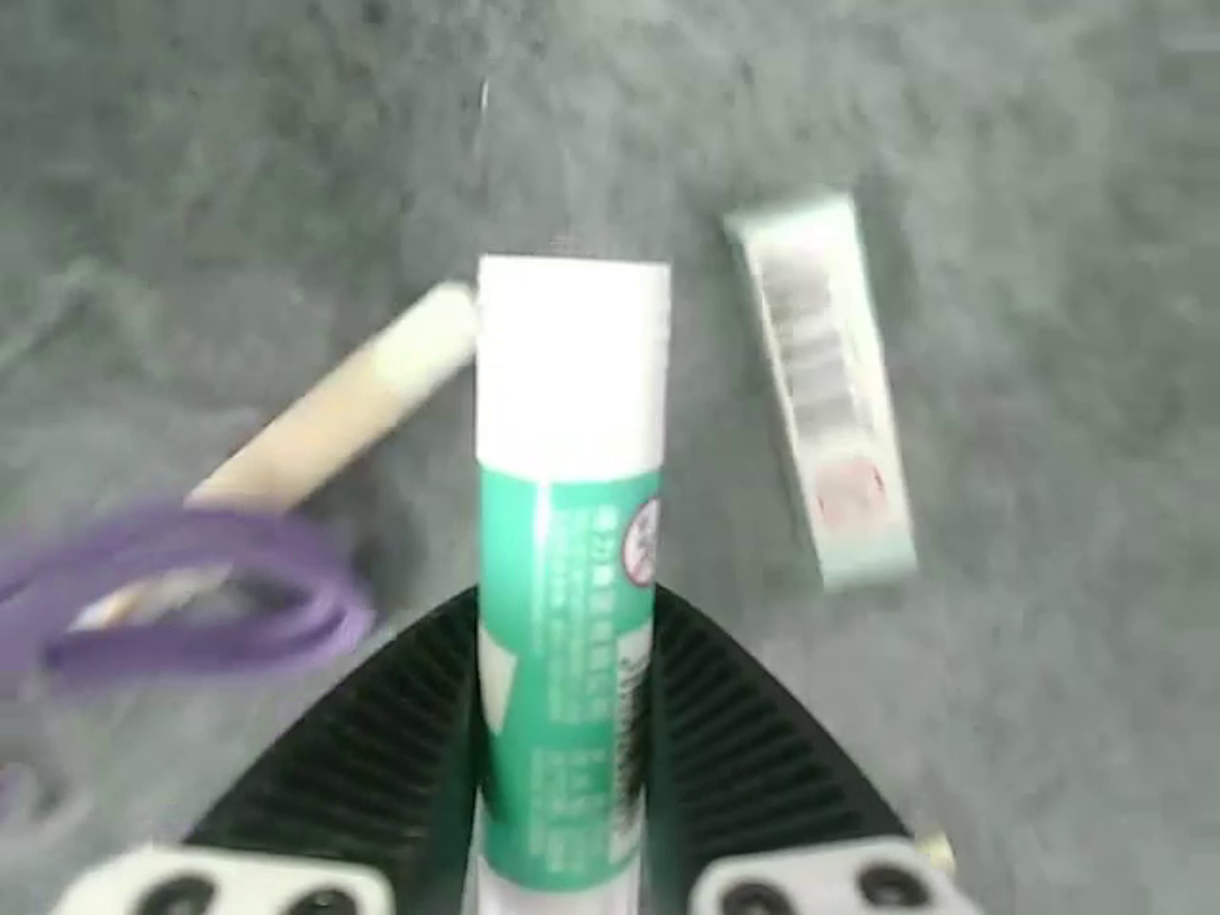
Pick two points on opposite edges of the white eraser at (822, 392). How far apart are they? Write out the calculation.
Real span ~ 1.7 cm
Edge pixels: (779, 403), (886, 377)
Span in the image = sqrt((886 - 779)**2 + (403 - 377)**2) = 110 px
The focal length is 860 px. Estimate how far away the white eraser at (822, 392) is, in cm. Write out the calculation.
Distance = focal length * real span / span in the image = 860 * 1.7 / 110 = 13.3 cm
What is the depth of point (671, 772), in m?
0.092
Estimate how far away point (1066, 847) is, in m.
0.178
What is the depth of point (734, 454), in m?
0.145
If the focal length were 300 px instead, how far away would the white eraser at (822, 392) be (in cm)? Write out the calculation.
Distance = focal length * real span / span in the image = 300 * 1.7 / 110 = 4.6 cm
